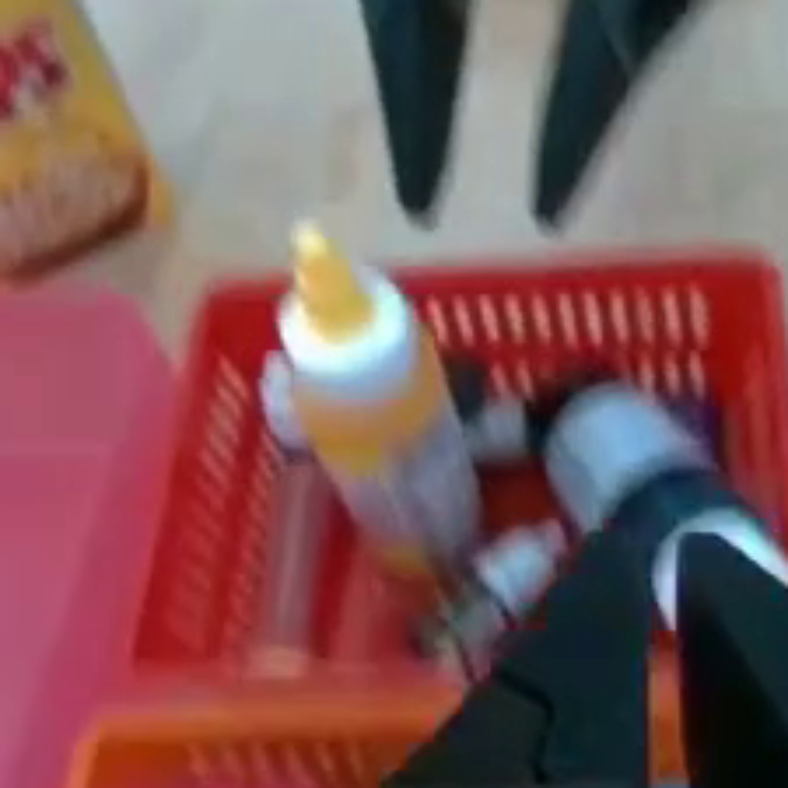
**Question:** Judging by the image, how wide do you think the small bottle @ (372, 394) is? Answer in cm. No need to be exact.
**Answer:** 3 cm

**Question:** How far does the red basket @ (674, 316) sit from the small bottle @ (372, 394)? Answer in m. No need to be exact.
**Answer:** 0.10 m

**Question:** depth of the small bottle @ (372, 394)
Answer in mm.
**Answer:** 237 mm

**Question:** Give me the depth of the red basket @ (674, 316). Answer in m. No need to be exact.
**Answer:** 0.30 m

